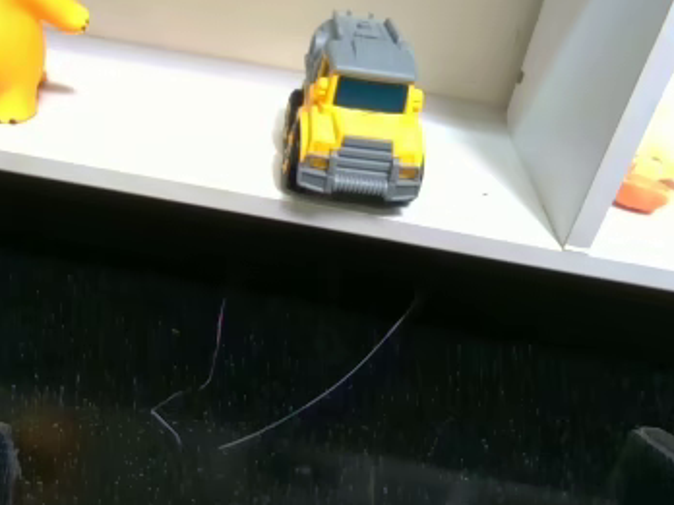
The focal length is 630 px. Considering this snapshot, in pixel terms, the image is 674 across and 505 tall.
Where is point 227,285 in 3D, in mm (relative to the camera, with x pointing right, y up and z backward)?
(-67, -20, -379)

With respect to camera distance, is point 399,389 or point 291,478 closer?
point 291,478

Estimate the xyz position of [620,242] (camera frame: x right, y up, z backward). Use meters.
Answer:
(0.137, 0.004, -0.317)

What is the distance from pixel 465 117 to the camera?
437 millimetres

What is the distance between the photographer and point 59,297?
0.341 metres

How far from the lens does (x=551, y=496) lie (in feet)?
0.958

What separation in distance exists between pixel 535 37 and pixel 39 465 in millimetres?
376

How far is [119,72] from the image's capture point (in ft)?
1.319

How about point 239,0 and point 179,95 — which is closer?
point 179,95

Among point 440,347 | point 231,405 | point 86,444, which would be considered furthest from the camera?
point 440,347

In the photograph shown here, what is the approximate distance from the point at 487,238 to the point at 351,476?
0.126 m

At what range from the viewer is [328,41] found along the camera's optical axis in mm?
299

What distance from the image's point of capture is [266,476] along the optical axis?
0.269 meters

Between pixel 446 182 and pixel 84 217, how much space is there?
0.241 metres

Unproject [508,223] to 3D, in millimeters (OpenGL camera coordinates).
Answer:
(83, 14, -315)

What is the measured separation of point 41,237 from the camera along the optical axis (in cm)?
38.7

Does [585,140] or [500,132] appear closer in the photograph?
[585,140]

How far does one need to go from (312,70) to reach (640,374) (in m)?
0.259

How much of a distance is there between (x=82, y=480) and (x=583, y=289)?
0.352m

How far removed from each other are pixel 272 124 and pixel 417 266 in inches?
5.66

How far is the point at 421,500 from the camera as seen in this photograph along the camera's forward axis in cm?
27.5

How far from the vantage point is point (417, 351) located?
14.21 inches

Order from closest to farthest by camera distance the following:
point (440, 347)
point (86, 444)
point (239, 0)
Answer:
point (86, 444) < point (440, 347) < point (239, 0)
